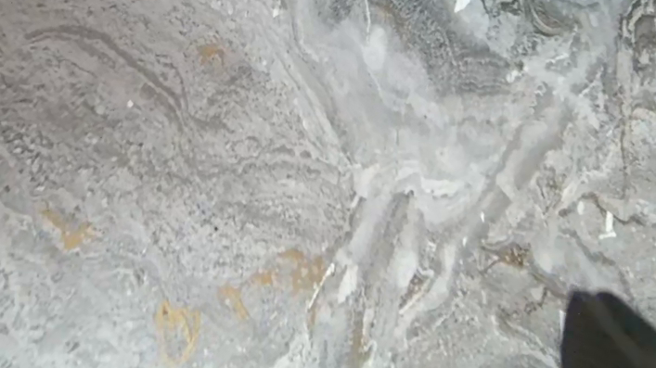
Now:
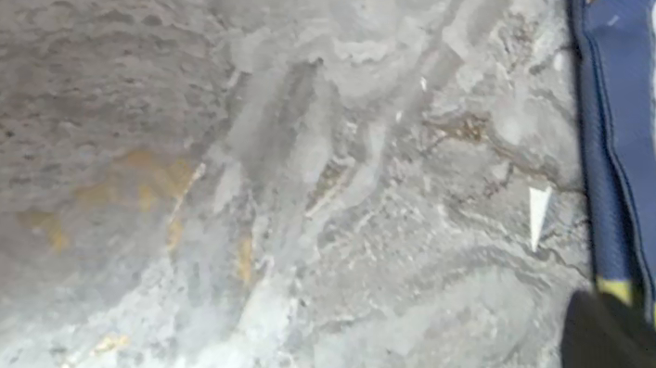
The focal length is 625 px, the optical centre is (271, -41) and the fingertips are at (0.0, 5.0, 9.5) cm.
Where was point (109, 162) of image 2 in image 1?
[274, 256]
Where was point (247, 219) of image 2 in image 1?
[359, 310]
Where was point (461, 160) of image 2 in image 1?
[509, 281]
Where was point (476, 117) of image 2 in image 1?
[519, 247]
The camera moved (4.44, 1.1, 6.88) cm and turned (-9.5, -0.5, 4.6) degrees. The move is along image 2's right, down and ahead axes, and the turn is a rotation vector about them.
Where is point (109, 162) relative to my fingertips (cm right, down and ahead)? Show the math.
Same point in image 1: (274, 256)
Lens distortion: small
Without the rotation = (274, 256) rotated by (9.5, 0.5, -4.6) degrees = (297, 136)
Parallax in x = 297 - 109 = 188 px
Pixels from centre = 297 - 271 = 26 px
Depth = (focal length * move right - pixels from centre * move ahead) / parallax = (625 * 4.44 - 26 * 6.88) / 188 = (2775 - 178.88) / 188 = 2596.12 / 188 = 13.8 cm
Right of the camera ≈ -3.6 cm
Down from the camera ≈ 4.2 cm
Offset = (right, down, depth) - fingertips = (-3.6, 4.2, 13.8) - (0.0, 5.0, 9.5) = (-3.6, -0.8, 4.3) cm
If I closed now, would that point be between the fingertips? no
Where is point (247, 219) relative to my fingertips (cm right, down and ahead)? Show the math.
Same point in image 1: (359, 310)
Lens distortion: small
Without the rotation = (359, 310) rotated by (9.5, 0.5, -4.6) degrees = (380, 177)
Parallax in x = 380 - 247 = 133 px
Pixels from centre = 380 - 271 = 109 px
Depth = (focal length * move right - pixels from centre * move ahead) / parallax = (625 * 4.44 - 109 * 6.88) / 133 = (2775 - 749.92) / 133 = 2025.08 / 133 = 15.2 cm
Right of the camera ≈ -0.6 cm
Down from the camera ≈ 6.0 cm
Offset = (right, down, depth) - fingertips = (-0.6, 6.0, 15.2) - (0.0, 5.0, 9.5) = (-0.6, 1.0, 5.7) cm
If I closed now, would that point be between the fingertips? no
